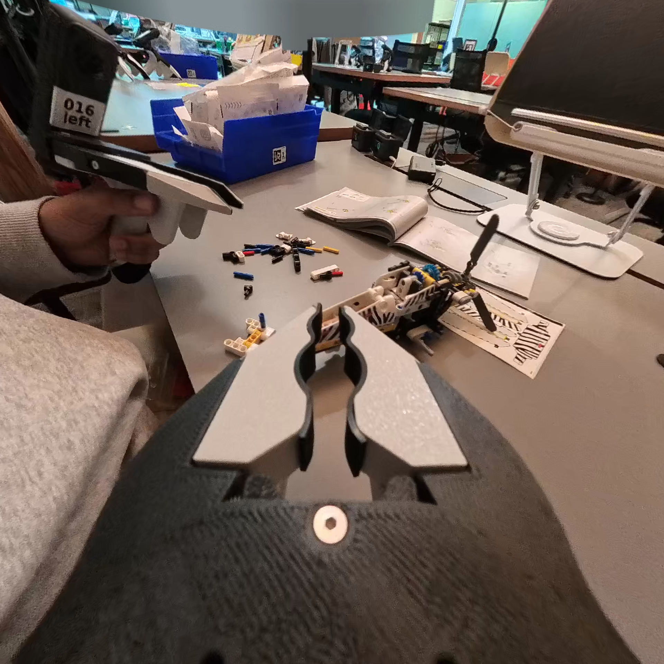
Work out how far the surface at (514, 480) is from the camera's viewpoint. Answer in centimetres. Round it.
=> 6 centimetres
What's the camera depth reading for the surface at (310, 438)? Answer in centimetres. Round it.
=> 8 centimetres
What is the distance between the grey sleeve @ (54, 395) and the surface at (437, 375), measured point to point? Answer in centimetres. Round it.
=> 23 centimetres
